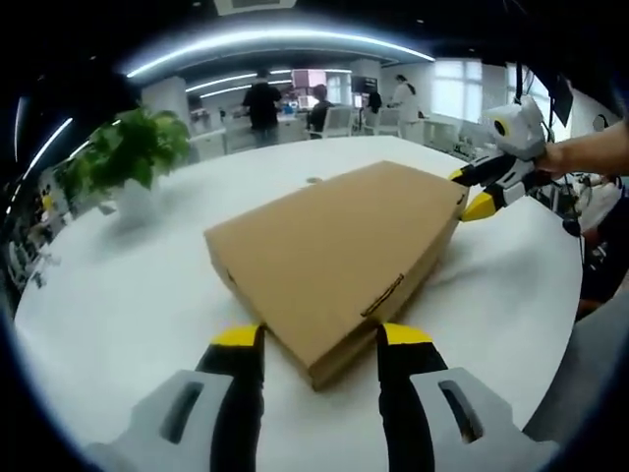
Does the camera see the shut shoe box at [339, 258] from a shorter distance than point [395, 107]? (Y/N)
Y

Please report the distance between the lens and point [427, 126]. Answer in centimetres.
388.9 cm

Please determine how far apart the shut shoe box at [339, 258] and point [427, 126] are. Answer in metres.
5.121 m

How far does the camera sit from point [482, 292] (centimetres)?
20.0 cm

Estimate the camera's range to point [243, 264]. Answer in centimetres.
13.2 cm

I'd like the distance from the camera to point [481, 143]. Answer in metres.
3.096 m

